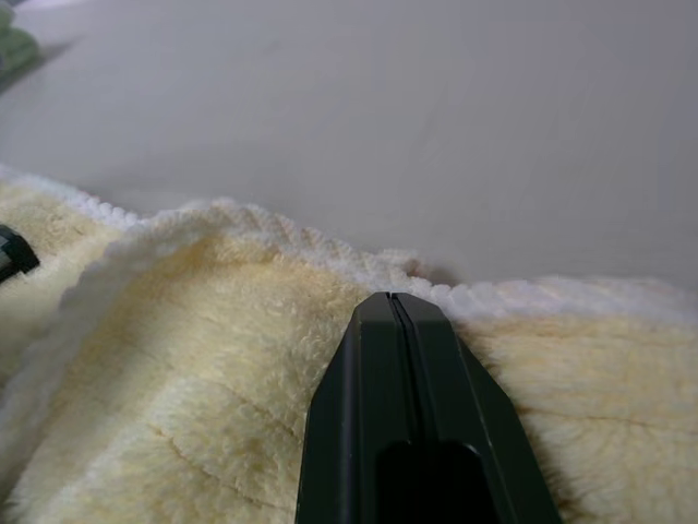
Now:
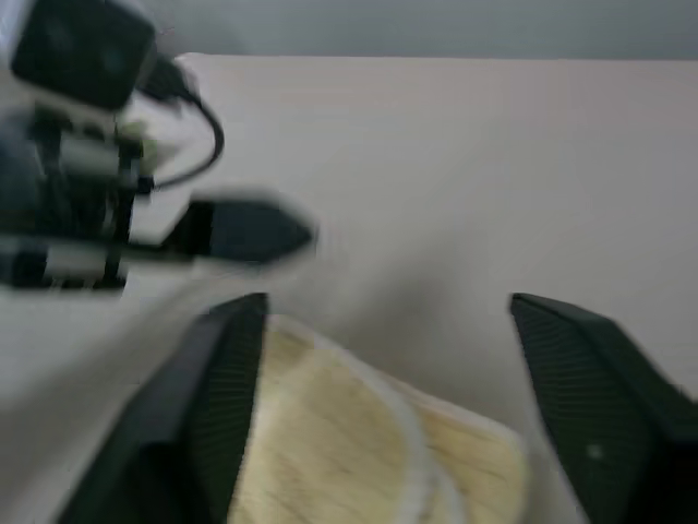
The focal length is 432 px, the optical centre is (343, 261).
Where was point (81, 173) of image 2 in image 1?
out of view
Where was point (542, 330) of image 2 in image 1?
on the gripper
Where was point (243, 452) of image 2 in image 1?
on the gripper
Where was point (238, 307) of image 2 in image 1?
on the gripper
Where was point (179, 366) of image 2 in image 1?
on the gripper
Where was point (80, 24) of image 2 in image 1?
out of view
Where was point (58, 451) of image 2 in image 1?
out of view
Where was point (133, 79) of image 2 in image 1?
out of view
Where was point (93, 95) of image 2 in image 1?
out of view
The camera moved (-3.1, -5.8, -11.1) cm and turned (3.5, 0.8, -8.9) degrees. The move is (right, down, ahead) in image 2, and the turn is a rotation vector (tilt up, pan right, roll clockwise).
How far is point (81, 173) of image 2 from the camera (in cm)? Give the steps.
In image 1: out of view, so can't triangulate
Depth ≈ 16.2 cm
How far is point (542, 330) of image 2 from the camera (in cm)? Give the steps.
In image 1: it moves with the camera, so can't triangulate
Depth ≈ 8.8 cm
